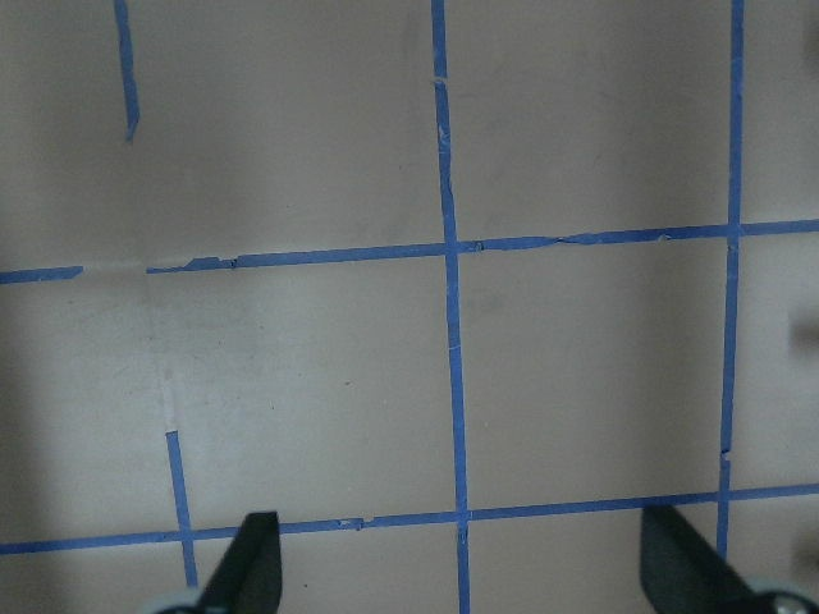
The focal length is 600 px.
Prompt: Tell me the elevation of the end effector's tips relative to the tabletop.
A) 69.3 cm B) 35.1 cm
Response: B)

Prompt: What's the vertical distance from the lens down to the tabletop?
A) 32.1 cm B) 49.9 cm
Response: B)

